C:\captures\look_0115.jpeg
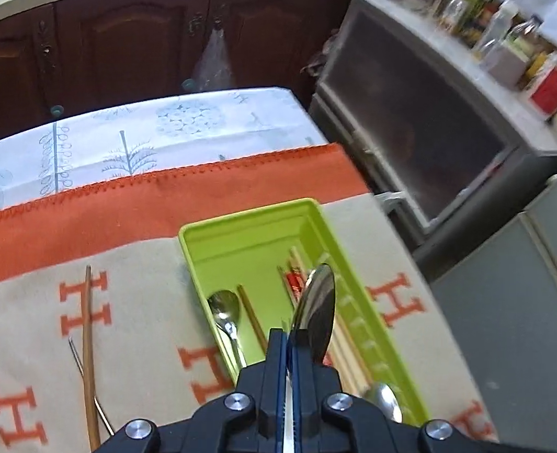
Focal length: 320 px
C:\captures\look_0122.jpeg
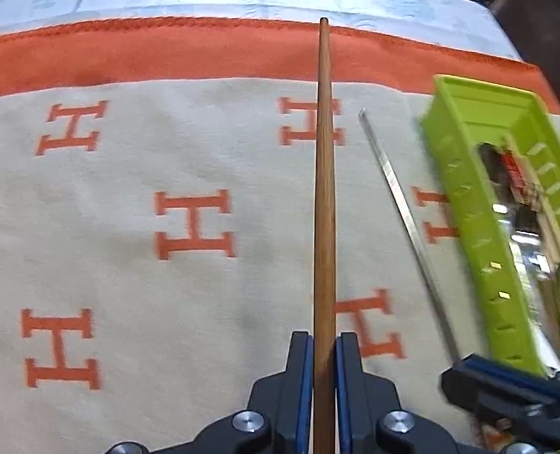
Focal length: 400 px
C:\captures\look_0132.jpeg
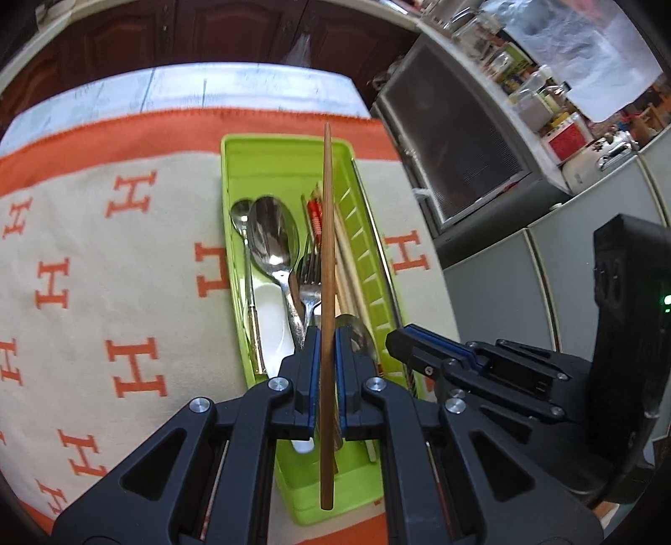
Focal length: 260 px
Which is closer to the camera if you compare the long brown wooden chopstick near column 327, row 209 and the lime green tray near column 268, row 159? long brown wooden chopstick
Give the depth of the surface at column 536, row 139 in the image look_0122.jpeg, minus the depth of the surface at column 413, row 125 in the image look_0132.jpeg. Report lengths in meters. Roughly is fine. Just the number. -0.37
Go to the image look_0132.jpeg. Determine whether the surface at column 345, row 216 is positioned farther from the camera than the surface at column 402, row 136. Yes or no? No.
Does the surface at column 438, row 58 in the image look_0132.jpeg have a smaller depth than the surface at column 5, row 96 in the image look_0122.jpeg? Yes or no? No.
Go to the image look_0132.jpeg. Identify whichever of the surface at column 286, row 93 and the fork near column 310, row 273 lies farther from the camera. surface at column 286, row 93
